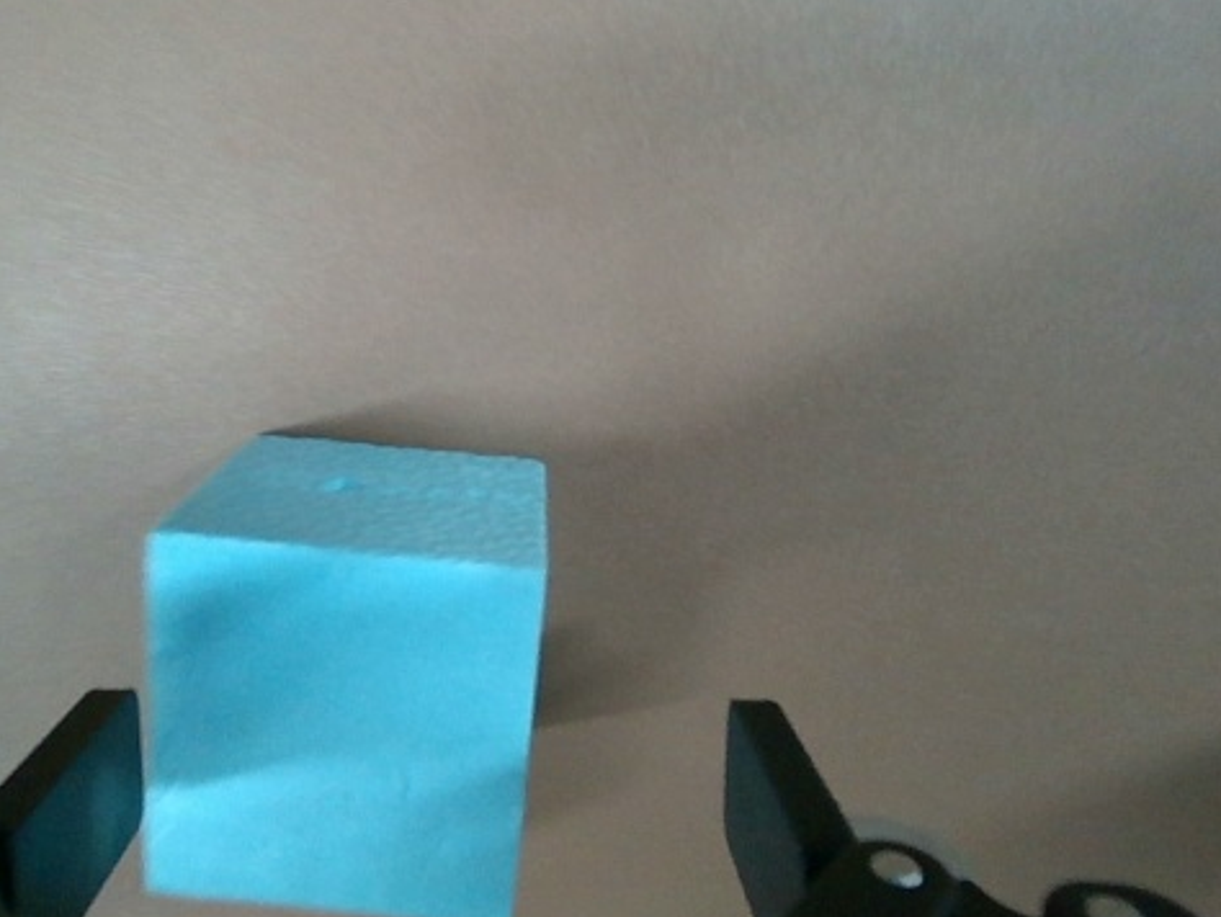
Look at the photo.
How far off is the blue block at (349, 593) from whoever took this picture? Its depth is about 0.149 m.
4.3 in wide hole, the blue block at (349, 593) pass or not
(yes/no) yes
